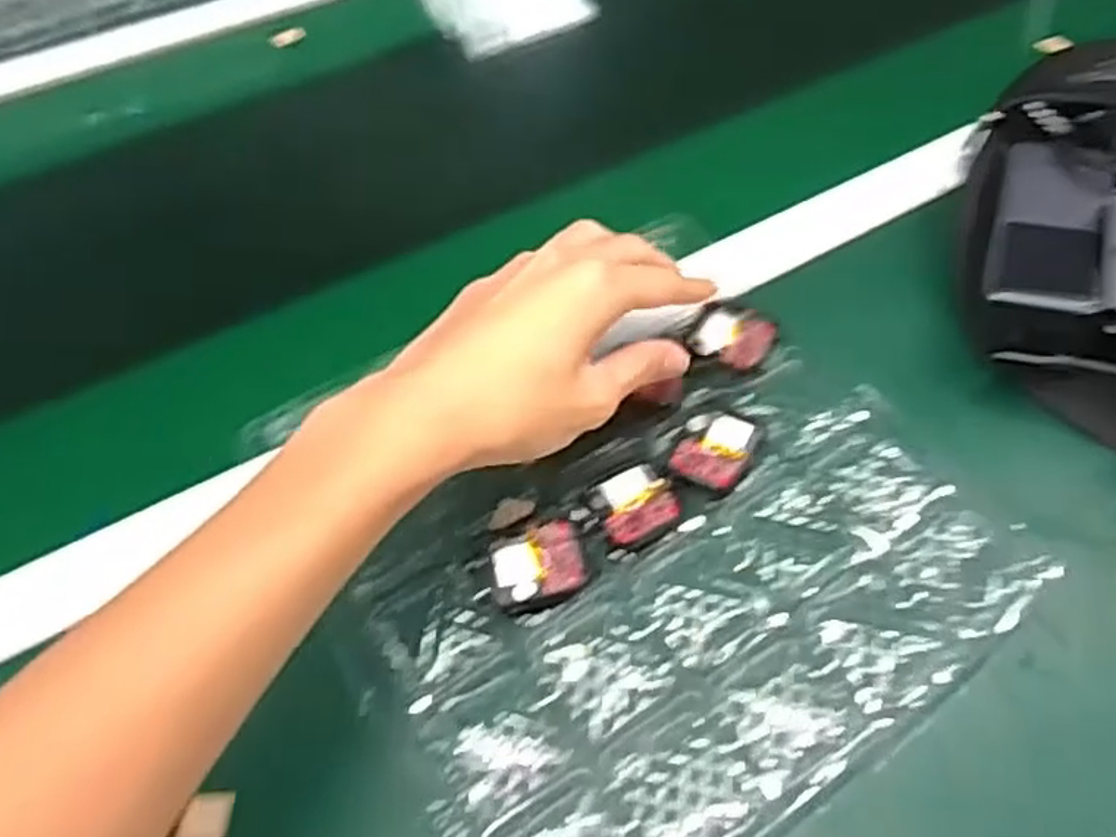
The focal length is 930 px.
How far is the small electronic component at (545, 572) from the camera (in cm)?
40.4
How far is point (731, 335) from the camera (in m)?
0.474
